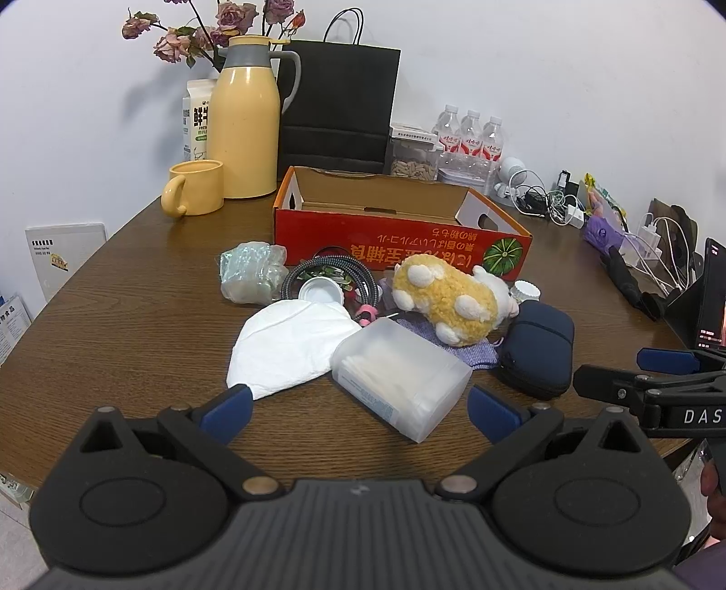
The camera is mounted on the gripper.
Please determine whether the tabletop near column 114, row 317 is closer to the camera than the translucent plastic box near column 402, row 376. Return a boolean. False
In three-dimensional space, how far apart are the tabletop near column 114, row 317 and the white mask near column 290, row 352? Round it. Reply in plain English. Close to 20 centimeters.
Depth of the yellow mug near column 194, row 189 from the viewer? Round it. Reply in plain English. Estimated at 47 centimeters.
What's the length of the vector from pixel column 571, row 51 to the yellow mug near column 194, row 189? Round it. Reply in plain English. Close to 104 centimeters.
